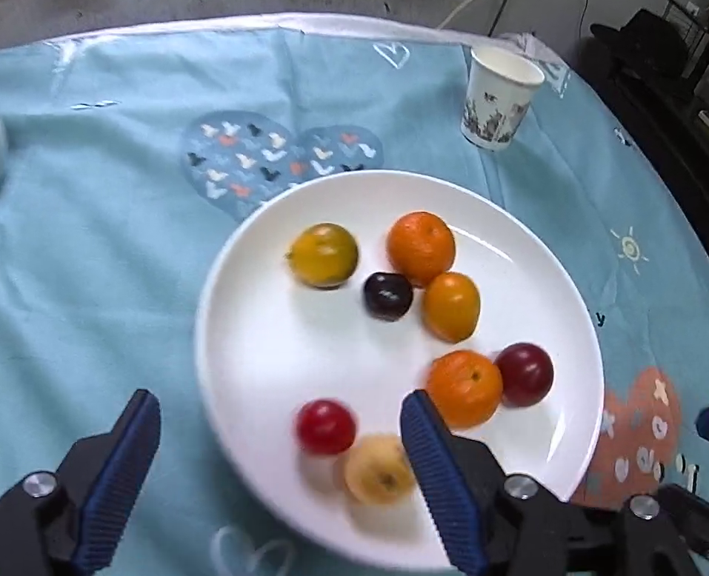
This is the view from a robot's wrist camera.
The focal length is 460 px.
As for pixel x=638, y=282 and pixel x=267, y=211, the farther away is pixel x=638, y=282.
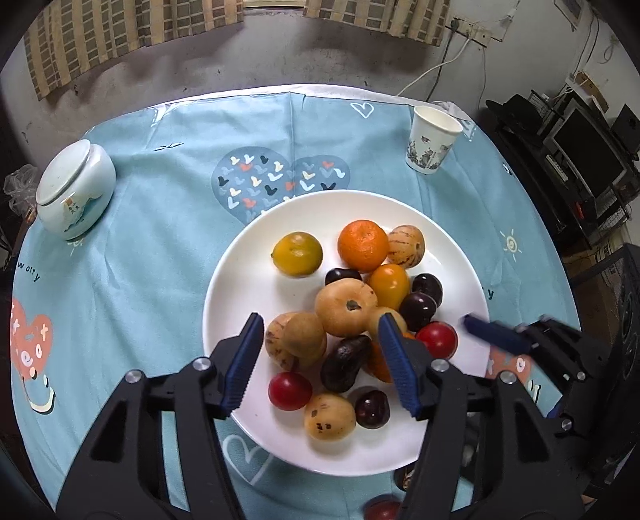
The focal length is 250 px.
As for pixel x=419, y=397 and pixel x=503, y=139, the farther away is pixel x=503, y=139.
